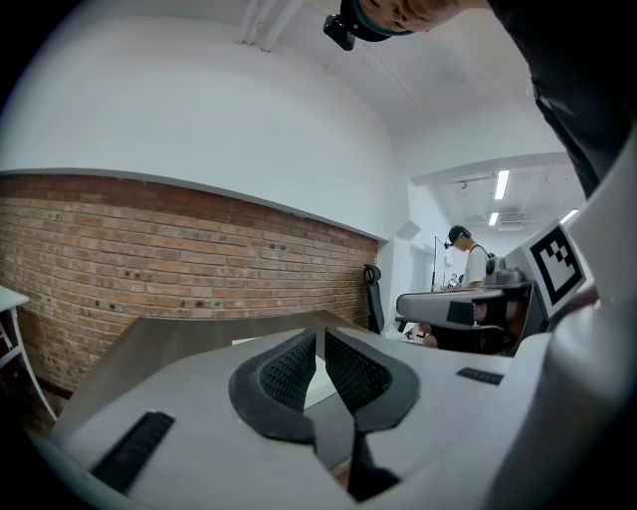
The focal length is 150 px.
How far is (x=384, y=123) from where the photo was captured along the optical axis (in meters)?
1.614

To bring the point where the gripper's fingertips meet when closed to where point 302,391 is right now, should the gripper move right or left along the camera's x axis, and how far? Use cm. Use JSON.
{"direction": "left", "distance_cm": 2.0}

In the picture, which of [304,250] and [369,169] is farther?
[369,169]

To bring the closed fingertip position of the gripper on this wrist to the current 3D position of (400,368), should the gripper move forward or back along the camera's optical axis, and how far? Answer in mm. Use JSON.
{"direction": "back", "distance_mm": 57}

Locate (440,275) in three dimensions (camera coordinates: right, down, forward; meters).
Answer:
(2.231, 0.412, 2.319)

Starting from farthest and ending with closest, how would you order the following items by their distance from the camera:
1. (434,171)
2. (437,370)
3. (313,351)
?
(434,171), (313,351), (437,370)

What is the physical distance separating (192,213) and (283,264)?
1.973 ft

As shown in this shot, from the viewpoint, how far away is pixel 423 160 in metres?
1.310

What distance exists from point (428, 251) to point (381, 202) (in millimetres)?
1640

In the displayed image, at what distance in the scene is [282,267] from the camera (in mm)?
947

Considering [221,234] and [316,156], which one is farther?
[316,156]

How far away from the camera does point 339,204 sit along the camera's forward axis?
1.054 meters

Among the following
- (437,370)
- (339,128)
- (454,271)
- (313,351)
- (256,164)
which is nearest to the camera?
(437,370)

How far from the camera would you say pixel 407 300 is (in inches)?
4.97

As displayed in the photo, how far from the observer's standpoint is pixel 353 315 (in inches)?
53.85

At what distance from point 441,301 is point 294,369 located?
123 mm

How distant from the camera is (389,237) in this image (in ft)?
4.837

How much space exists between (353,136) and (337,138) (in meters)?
0.257

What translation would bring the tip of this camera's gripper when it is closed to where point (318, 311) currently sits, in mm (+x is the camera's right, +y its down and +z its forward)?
(-11, 397, 1006)

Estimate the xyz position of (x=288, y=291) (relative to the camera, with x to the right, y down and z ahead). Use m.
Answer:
(-0.207, 0.254, 0.969)

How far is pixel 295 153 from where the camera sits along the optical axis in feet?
2.728

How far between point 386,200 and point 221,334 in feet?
5.658

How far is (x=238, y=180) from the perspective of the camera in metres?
0.654

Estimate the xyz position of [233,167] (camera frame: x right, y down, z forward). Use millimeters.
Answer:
(-429, -427, 632)

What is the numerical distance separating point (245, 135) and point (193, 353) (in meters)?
1.039

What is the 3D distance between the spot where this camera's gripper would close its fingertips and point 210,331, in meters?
0.769
